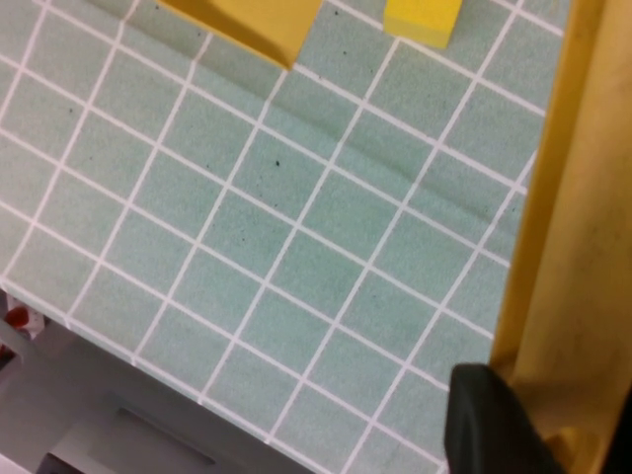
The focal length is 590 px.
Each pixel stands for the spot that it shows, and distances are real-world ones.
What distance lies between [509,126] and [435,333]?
121 mm

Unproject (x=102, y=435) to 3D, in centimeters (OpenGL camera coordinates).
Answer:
(-16.6, -14.6, -47.7)

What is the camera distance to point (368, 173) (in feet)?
1.107

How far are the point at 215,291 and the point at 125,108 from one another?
121 mm

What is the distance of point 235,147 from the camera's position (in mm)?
347

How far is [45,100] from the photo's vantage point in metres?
0.360

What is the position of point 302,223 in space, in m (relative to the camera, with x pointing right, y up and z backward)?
(-0.005, 0.017, -0.346)

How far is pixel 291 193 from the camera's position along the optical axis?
34.5cm

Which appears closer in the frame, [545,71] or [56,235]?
[545,71]

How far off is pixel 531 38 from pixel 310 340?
0.678 ft

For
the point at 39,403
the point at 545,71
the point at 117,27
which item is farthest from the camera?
the point at 39,403

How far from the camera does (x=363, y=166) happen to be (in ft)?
1.107

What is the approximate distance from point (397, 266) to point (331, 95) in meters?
0.104

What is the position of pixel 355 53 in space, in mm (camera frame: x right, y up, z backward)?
(25, 111, -332)

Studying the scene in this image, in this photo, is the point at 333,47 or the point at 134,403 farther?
the point at 134,403

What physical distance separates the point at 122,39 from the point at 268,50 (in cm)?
8.7

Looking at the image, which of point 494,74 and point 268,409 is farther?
point 268,409

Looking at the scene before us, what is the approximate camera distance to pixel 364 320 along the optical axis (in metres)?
0.347

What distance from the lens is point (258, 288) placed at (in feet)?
1.161

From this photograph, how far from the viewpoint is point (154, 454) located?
0.522 m

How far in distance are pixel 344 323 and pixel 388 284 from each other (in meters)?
0.035

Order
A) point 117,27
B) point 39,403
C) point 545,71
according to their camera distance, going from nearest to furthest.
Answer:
point 545,71 < point 117,27 < point 39,403

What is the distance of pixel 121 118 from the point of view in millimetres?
355
